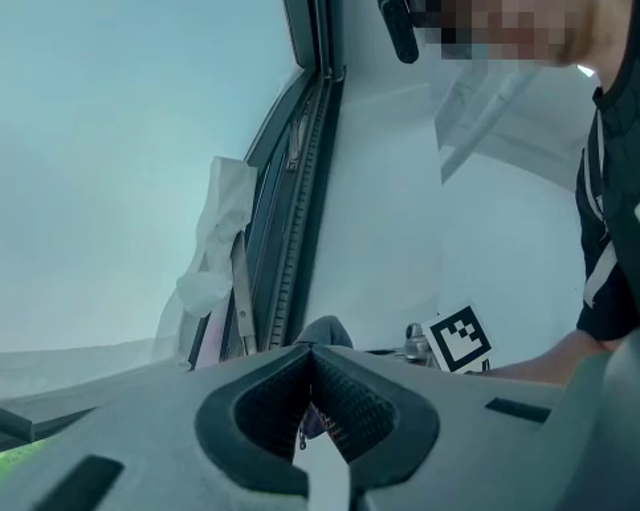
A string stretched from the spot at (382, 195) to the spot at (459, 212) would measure 126.6 cm.
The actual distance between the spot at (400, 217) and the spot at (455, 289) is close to 110.6 cm.
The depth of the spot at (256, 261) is 37.7 cm.
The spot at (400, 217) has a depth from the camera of 38.9 cm.
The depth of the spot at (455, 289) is 117.5 cm.
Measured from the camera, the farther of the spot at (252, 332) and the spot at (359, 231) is the spot at (359, 231).
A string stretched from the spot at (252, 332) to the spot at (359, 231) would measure 28.2 cm.
